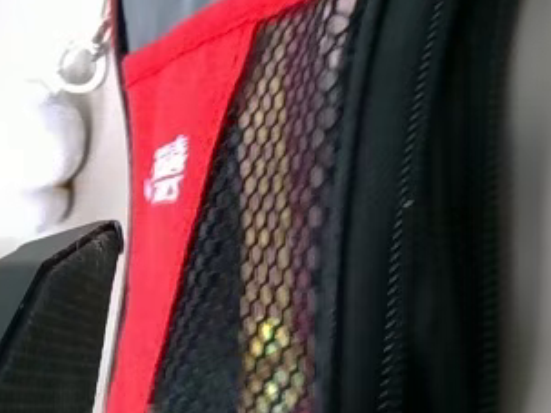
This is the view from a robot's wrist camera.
Question: camera distance: the surface at (184, 266) less than the surface at (395, 182)?
Answer: No.

Question: how far away is the surface at (484, 264) from the surface at (270, 71)
I need it in centimeters.
Answer: 4.7 cm.

Question: Estimate the distance between the camera and the surface at (270, 71). I need it in centimeters.
Answer: 12.2 cm.

